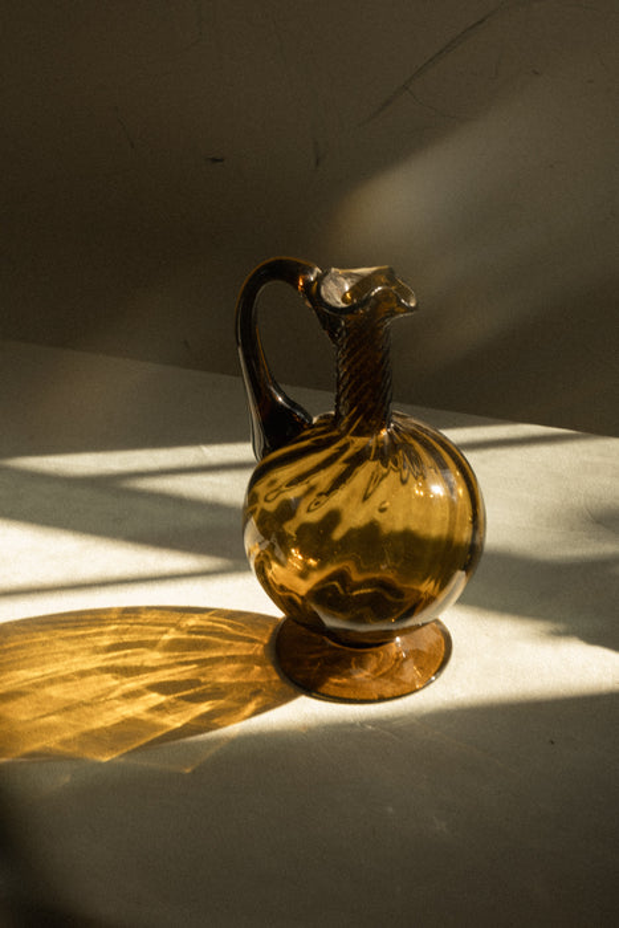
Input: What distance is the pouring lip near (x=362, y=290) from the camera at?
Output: 68cm
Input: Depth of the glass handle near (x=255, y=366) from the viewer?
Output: 75cm
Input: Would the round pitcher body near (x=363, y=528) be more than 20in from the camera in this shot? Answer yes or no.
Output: yes
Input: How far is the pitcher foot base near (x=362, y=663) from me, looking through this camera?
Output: 75cm
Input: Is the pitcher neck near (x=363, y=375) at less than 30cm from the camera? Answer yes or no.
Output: no
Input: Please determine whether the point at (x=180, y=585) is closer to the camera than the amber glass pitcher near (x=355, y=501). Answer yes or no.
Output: no
